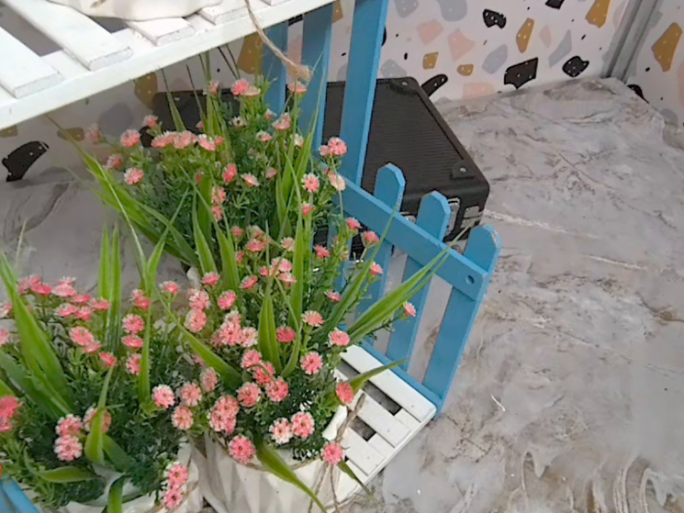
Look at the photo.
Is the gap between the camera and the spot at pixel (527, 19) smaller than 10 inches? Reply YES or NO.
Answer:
NO
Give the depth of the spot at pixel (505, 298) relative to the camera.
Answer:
23 inches
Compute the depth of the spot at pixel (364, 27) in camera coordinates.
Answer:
15 inches
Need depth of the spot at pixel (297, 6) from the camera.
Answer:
12 inches
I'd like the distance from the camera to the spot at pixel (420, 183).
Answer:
23 inches
